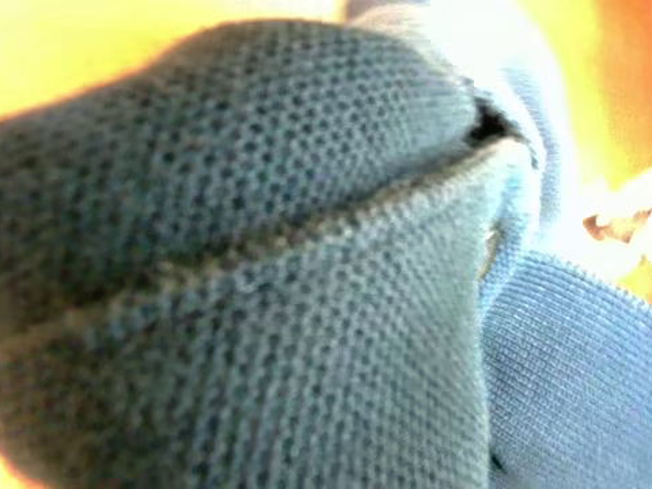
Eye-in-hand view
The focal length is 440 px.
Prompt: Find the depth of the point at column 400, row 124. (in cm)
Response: It's 6.3 centimetres away.

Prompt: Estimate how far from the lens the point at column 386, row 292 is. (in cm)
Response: Close to 6.3 centimetres.

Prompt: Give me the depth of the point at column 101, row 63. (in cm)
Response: I'd say 13.8 centimetres.

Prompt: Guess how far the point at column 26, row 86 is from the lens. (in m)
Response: About 0.124 metres from the camera.

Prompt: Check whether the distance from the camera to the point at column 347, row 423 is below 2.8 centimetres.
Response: no

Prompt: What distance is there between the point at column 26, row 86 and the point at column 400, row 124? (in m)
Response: I get 0.117 metres.

